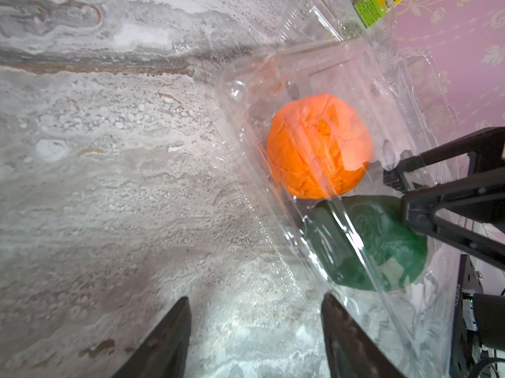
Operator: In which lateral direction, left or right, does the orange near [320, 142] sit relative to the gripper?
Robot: right
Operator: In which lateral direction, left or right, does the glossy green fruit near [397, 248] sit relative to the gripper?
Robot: right
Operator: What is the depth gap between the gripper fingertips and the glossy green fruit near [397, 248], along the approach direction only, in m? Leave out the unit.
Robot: 0.031
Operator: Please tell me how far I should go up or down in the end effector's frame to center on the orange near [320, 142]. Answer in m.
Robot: up by 0.051
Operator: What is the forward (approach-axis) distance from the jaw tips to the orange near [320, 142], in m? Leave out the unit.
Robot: 0.060
